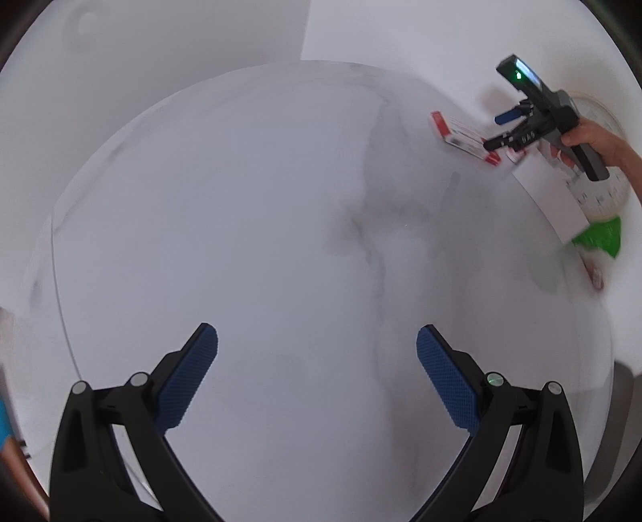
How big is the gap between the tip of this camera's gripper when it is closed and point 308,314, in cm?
2.6

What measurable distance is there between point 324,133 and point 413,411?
0.871ft

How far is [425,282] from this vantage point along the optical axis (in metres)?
0.181

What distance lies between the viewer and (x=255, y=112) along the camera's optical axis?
23.8 cm

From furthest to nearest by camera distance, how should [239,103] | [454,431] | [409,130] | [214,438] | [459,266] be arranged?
[409,130], [239,103], [459,266], [454,431], [214,438]

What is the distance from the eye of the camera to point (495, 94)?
0.354m

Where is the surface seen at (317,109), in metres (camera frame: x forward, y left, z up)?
(0.258, 0.000, 0.183)

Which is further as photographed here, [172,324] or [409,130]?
[409,130]

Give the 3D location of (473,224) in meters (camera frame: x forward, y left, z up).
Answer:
(0.222, -0.165, 0.039)

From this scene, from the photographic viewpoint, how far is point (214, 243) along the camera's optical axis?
0.543 ft

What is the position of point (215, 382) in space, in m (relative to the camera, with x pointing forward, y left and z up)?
(0.127, 0.061, -0.073)

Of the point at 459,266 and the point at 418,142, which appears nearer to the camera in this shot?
the point at 459,266

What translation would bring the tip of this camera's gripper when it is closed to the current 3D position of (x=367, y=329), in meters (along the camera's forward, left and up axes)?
(0.028, -0.034, -0.011)

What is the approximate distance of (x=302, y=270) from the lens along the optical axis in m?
0.169

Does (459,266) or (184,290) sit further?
(459,266)

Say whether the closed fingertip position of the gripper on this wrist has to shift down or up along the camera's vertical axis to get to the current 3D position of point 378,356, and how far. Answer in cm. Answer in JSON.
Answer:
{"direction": "down", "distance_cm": 2.8}

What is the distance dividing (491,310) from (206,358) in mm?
225

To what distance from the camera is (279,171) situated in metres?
0.203

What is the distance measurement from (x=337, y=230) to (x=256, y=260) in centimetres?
6.5

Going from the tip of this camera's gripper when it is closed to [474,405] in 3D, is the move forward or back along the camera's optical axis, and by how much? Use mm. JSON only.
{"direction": "back", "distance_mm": 74}

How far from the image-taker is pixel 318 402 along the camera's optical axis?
0.133m

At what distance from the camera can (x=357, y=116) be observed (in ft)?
0.872

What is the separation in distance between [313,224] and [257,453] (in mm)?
165

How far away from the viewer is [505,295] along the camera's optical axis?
0.192 m

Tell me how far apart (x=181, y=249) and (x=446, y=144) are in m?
0.343

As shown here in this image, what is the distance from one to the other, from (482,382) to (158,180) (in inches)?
10.14

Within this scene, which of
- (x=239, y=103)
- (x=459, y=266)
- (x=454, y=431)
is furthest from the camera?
(x=239, y=103)
